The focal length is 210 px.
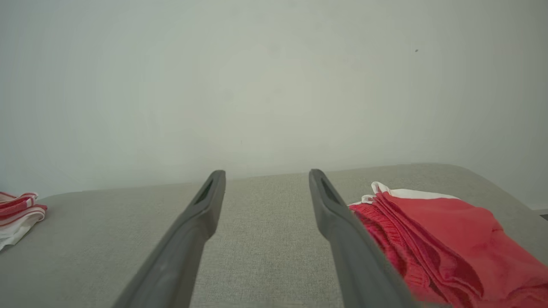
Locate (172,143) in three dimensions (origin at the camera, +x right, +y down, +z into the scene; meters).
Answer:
(-0.280, -0.028, 0.583)

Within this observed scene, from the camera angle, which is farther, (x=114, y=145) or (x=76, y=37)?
(x=114, y=145)

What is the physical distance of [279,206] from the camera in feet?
1.086

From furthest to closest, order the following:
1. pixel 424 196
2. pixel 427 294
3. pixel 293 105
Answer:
pixel 293 105, pixel 424 196, pixel 427 294

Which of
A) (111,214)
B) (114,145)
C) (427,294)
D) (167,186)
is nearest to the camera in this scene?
(427,294)

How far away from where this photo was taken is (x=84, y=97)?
0.552m

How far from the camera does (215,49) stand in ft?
1.556

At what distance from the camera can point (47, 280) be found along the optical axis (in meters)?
0.253

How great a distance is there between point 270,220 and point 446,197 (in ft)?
0.758

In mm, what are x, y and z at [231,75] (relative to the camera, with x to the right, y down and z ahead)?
(-98, -183, 494)

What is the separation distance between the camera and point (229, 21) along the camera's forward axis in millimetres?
449

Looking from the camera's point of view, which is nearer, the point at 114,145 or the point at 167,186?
the point at 167,186

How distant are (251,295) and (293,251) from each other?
0.217ft

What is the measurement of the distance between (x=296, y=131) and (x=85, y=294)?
18.53 inches

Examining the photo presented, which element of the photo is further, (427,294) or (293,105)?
(293,105)

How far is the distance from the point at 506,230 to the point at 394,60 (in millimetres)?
366

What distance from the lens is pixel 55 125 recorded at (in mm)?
601

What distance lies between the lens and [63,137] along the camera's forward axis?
0.616m

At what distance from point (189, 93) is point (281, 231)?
16.25 inches

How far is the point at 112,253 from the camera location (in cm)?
28.1

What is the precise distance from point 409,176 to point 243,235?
1.029 feet

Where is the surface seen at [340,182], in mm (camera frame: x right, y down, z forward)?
(122, 53, 381)

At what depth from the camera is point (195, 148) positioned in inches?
23.04
